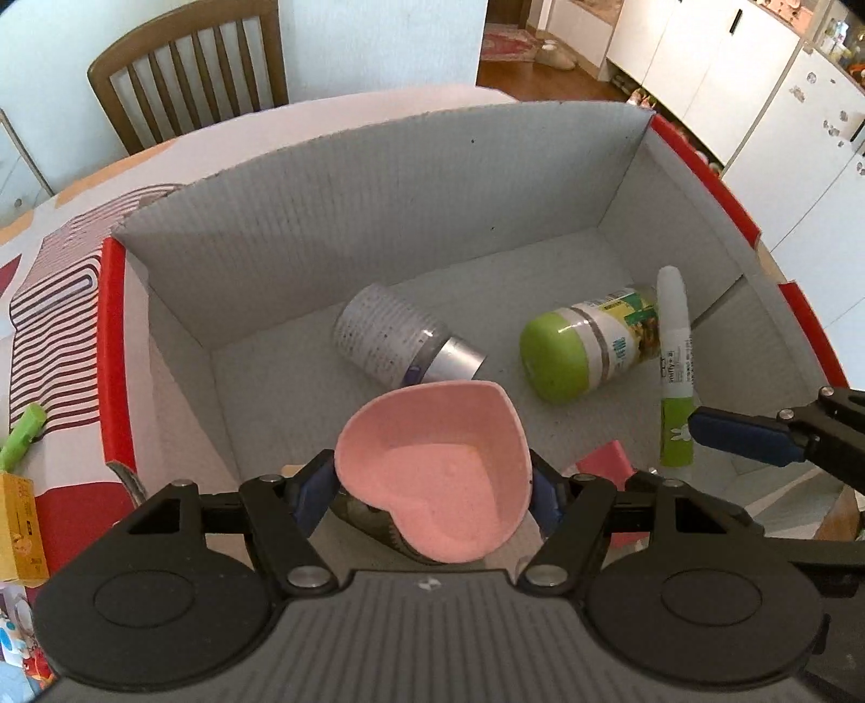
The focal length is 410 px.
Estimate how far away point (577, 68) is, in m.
1.895
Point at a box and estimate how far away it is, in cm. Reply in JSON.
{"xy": [497, 216], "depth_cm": 21.9}
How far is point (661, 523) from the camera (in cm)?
7.0
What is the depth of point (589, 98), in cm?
174.0
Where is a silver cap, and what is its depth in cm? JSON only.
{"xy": [458, 362], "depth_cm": 17.9}
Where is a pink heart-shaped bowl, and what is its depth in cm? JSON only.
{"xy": [470, 438], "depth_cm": 15.2}
